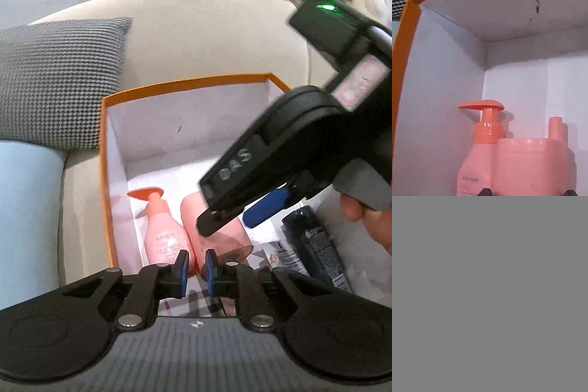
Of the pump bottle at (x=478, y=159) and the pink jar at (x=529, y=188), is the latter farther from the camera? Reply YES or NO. NO
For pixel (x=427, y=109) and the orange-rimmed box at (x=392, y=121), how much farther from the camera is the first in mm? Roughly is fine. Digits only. 29
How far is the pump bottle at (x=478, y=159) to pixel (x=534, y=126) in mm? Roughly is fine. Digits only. 60
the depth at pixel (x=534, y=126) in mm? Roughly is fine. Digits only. 215
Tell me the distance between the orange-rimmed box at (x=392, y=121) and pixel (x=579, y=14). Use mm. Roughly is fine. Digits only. 179
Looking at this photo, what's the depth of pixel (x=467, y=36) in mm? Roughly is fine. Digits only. 250
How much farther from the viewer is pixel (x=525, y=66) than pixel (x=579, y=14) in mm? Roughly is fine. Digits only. 49
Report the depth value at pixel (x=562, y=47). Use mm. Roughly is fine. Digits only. 219
